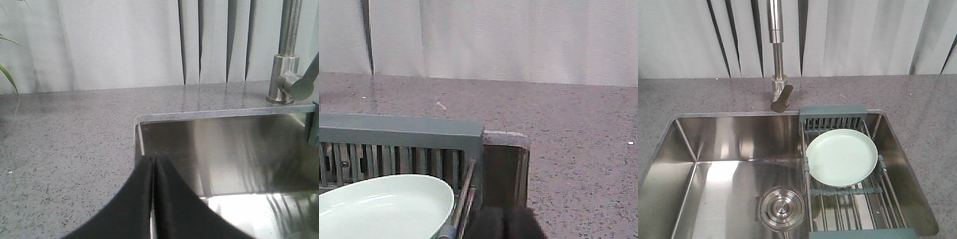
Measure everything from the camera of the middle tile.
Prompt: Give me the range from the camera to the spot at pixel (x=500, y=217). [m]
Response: About 0.110 metres.

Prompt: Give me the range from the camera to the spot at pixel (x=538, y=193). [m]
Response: About 0.378 metres.

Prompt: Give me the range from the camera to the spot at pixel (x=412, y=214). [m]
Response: About 0.429 metres.

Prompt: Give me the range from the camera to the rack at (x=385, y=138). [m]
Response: About 0.492 metres.

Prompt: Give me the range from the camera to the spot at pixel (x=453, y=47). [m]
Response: About 0.655 metres.

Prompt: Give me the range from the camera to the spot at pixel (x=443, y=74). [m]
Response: About 0.668 metres.

